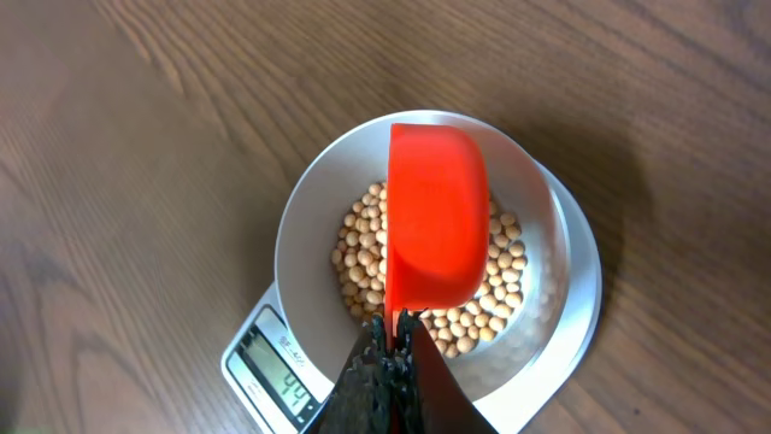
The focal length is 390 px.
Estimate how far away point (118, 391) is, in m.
0.30
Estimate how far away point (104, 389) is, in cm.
30.4
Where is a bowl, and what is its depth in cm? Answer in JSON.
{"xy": [349, 166], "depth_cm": 18.4}
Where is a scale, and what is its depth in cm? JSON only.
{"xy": [280, 385], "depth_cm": 23.4}
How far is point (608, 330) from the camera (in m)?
0.20
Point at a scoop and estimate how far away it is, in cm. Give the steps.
Location: (437, 175)
Opposite edges: (435, 307), (440, 126)
Apparent size = √((440 - 435)² + (307 - 126)²) = 181 px
Physical size ≈ 5.0 cm
Distance = focal length × physical size / apparent size = 390 × 5.0 / 181 = 10.8 cm
